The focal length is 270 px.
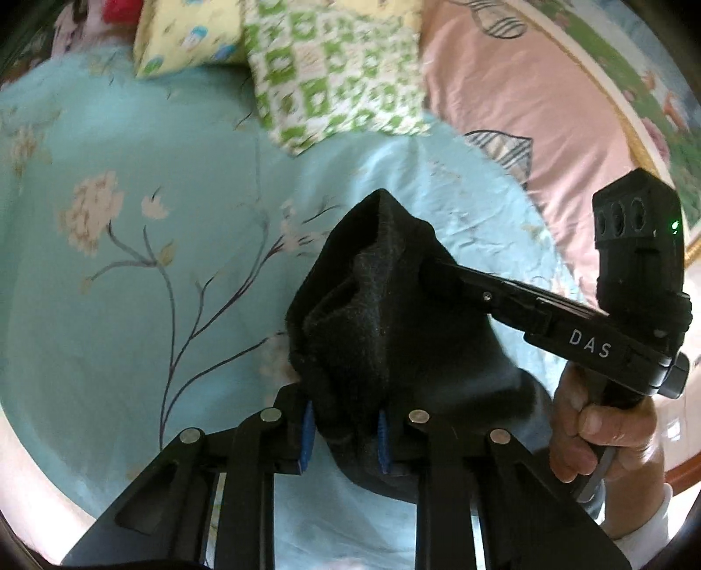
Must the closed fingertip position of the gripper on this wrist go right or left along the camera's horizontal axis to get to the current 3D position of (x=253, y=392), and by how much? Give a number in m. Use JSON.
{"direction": "left", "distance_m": 0.047}

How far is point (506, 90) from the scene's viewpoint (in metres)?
0.342

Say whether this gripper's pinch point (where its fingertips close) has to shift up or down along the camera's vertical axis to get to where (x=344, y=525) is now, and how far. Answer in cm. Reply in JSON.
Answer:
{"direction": "down", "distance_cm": 9.5}

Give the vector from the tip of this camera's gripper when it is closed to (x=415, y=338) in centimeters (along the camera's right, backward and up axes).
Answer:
(4.0, -1.5, 1.0)

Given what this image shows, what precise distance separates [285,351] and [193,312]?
57 millimetres

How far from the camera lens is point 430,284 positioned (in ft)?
0.463

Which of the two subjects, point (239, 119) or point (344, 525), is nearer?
point (344, 525)

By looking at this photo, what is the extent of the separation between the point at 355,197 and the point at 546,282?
42.3cm

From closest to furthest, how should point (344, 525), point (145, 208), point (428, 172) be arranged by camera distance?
point (344, 525) → point (145, 208) → point (428, 172)

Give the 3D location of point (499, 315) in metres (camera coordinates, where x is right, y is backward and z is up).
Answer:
(0.071, -0.109, -0.009)

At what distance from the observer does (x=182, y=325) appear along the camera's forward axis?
126mm

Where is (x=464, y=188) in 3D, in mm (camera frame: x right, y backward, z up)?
(201, -396, 178)

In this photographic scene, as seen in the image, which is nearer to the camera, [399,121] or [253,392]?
[253,392]

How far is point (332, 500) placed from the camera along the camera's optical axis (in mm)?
116

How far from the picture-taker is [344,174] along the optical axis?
0.263m

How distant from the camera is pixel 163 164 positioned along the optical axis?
16.1 cm

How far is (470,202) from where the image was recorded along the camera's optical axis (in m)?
0.381

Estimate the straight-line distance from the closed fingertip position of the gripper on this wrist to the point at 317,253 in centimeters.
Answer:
9.4

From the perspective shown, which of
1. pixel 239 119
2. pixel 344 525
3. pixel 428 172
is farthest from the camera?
pixel 428 172

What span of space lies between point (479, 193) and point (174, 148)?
454mm

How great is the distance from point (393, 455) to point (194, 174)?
220mm

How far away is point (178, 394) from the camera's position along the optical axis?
0.108 m

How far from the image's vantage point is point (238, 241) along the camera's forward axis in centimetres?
16.8

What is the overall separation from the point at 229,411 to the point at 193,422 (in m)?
0.020

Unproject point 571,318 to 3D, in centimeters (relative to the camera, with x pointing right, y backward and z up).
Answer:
(8.8, -7.7, -0.9)

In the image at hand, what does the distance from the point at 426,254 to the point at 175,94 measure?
0.316m
